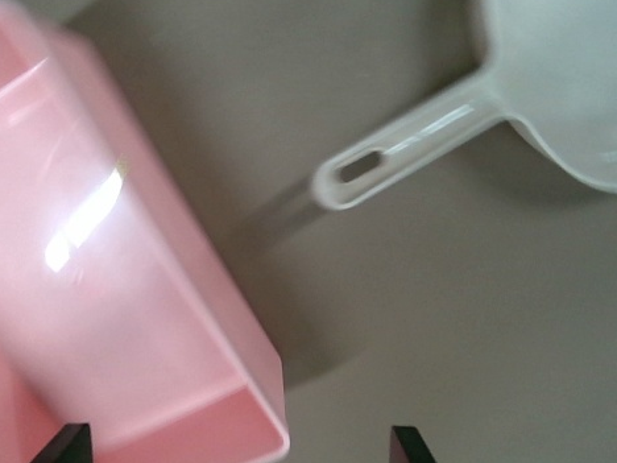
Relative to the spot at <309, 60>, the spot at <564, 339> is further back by 2.2 inches.
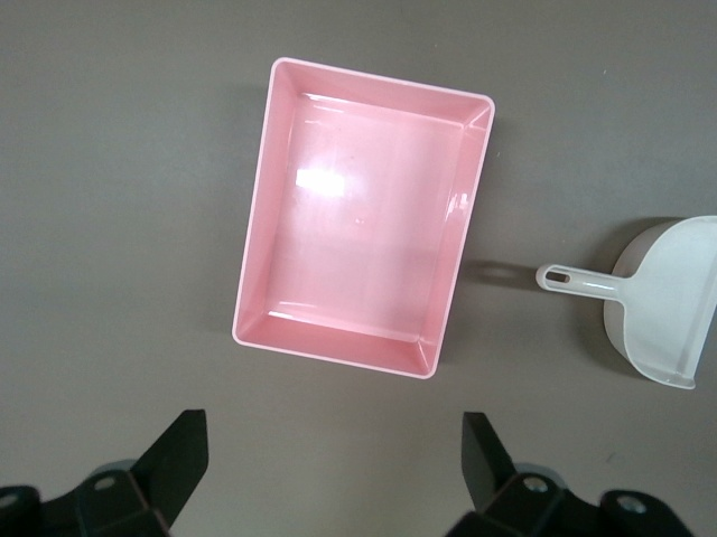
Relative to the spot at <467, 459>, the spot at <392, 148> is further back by 16.5 inches.
